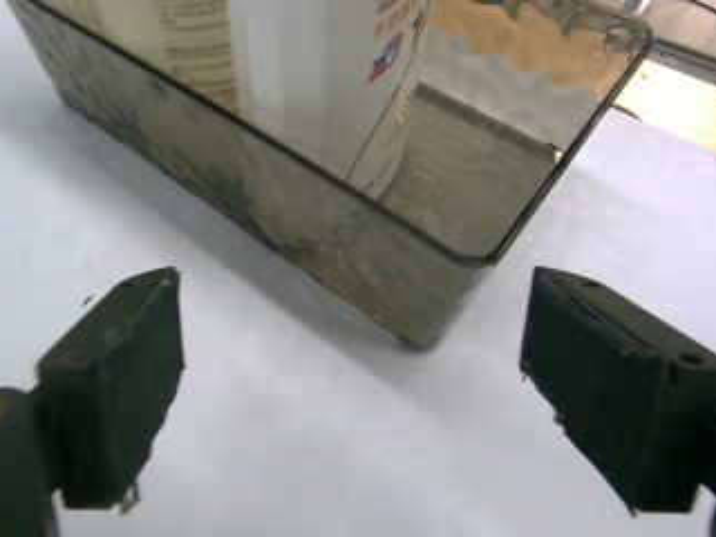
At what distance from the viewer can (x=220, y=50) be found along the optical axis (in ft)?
0.592

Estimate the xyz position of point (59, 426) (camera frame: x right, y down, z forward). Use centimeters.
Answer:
(-4.1, 2.2, 6.3)

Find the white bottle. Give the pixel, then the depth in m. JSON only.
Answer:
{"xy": [330, 77], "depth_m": 0.151}

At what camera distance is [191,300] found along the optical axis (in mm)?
214

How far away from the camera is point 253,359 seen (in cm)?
20.3

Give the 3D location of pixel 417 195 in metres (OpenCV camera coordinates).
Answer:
(0.030, -0.038, 0.256)

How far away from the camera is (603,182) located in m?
0.270

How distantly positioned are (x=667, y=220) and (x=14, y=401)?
287mm

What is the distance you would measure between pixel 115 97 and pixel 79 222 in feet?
0.211

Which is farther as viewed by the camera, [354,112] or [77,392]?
[354,112]

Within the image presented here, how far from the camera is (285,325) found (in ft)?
0.696

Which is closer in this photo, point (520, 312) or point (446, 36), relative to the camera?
point (520, 312)

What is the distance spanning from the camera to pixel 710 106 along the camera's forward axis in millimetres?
340

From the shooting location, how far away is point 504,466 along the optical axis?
192 mm

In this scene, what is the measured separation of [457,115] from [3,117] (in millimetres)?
264

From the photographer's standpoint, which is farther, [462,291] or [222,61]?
[222,61]

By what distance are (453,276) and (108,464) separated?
0.111m

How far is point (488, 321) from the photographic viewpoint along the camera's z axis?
223mm
